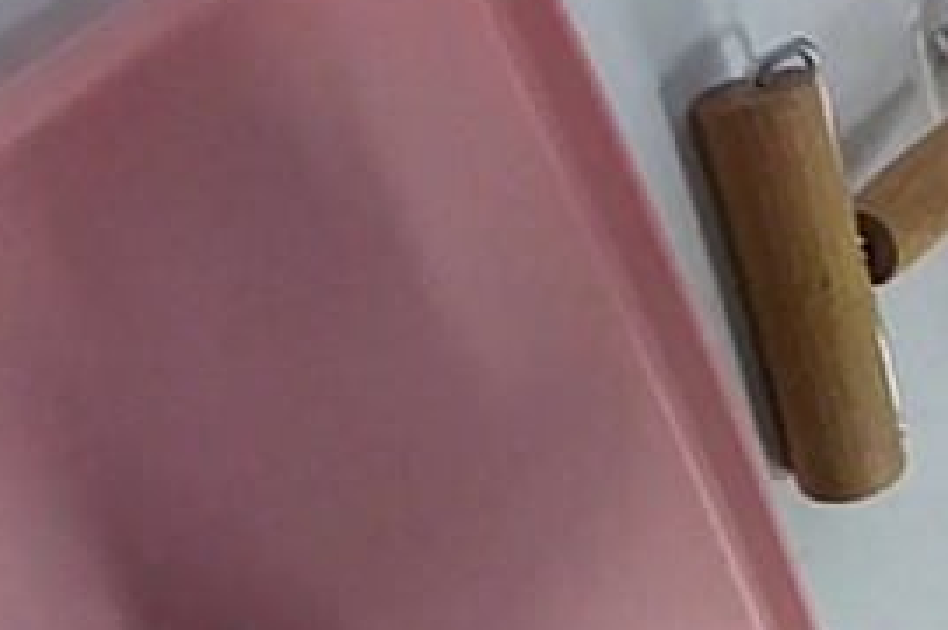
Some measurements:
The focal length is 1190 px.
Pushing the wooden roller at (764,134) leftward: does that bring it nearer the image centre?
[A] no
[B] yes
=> [B]
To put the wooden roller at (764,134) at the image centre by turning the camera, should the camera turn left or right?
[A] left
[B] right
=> [B]
